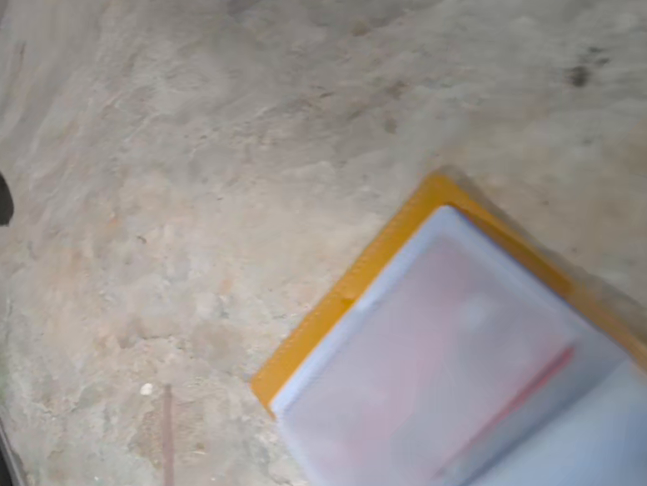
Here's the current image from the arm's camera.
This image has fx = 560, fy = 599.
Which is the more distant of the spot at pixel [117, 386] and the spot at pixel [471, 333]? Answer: the spot at pixel [117, 386]
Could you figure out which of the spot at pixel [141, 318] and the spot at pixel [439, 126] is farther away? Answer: the spot at pixel [141, 318]
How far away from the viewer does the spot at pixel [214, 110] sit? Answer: approx. 31 cm
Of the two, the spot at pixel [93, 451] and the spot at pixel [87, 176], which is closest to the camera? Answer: the spot at pixel [93, 451]
